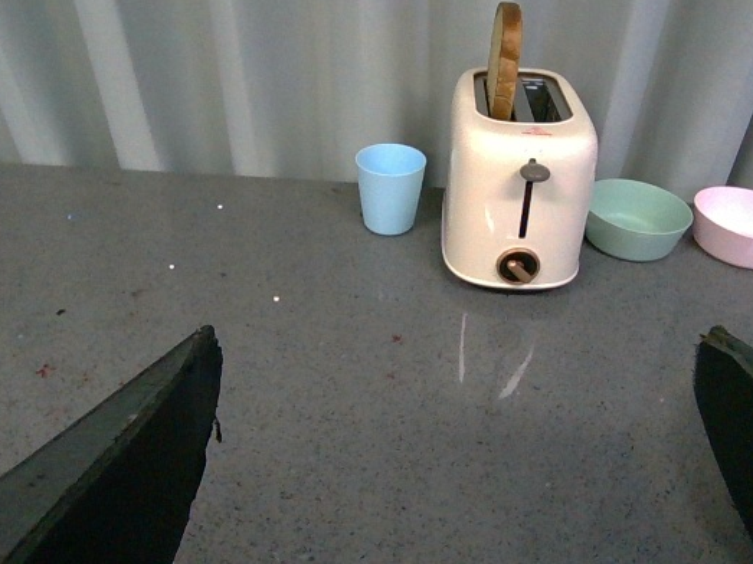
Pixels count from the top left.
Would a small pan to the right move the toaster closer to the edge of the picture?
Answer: No
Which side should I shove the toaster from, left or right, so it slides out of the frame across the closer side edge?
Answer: Left
